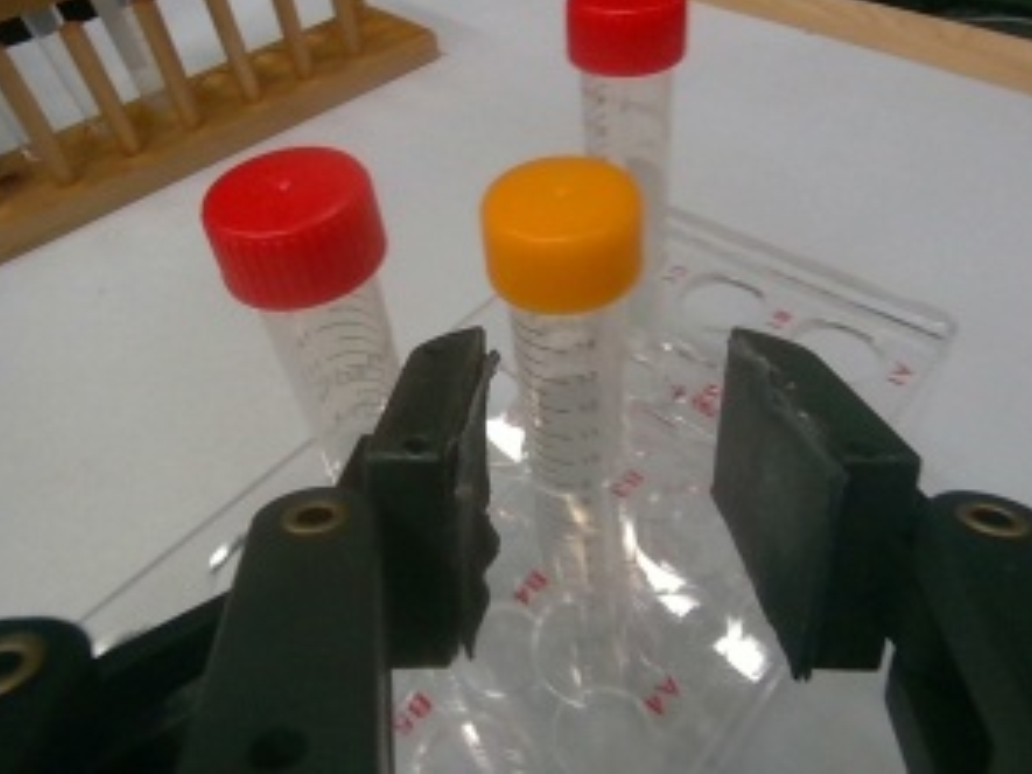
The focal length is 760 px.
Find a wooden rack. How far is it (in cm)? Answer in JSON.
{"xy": [19, 197], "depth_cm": 32.5}
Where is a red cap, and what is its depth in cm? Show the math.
Position in the image: (292, 222)
Edges: (217, 254), (377, 201)
Span in the image = sqrt((377 - 217)^2 + (254 - 201)^2) = 169 px
Actual span: about 2.0 cm
Depth = focal length * actual span / span in the image = 760 * 2.0 / 169 = 9.0 cm
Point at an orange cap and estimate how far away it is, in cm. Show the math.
Position in the image: (561, 208)
Edges: (484, 236), (638, 236)
Span in the image = 638 - 484 = 154 px
Actual span: about 1.9 cm
Depth = focal length * actual span / span in the image = 760 * 1.9 / 154 = 9.4 cm
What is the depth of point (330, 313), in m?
0.095
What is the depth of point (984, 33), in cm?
41.1
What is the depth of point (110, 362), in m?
0.266
